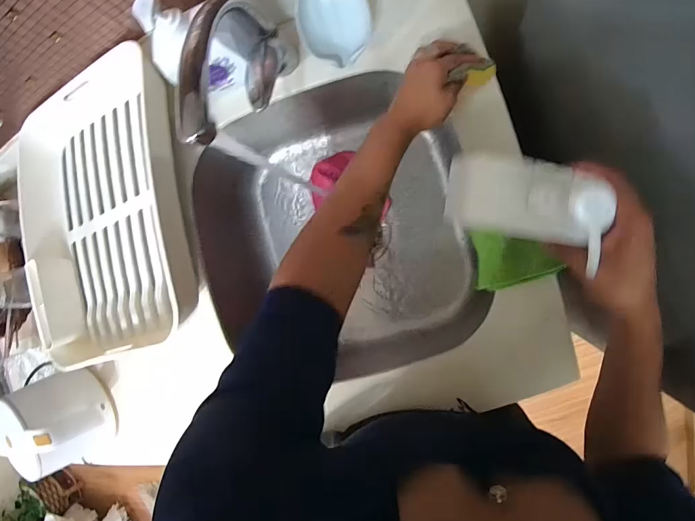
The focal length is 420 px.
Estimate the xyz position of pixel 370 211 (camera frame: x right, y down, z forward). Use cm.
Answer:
(2.1, -4.7, 39.3)

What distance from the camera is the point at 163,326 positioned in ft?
1.693

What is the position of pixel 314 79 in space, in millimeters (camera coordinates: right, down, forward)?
(-52, -239, 520)

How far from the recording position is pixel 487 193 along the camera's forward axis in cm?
27.9

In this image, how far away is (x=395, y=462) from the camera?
0.250 metres

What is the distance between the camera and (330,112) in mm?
698

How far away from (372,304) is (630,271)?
0.504 metres

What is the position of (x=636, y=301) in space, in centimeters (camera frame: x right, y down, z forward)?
(20.9, 3.3, 25.1)

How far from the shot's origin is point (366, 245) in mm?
401

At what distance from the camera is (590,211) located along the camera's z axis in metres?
0.201

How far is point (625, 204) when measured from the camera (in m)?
0.244

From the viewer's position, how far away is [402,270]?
0.699m

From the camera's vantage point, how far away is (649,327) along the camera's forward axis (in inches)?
10.15
